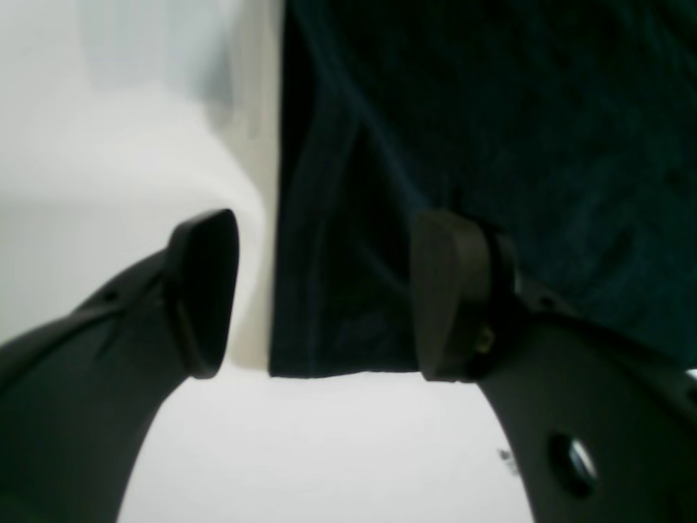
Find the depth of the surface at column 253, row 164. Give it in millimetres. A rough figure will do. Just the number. 148
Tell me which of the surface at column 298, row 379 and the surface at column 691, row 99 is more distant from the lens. surface at column 691, row 99
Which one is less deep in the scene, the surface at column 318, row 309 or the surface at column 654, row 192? surface at column 318, row 309
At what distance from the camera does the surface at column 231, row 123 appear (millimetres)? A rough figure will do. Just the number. 147
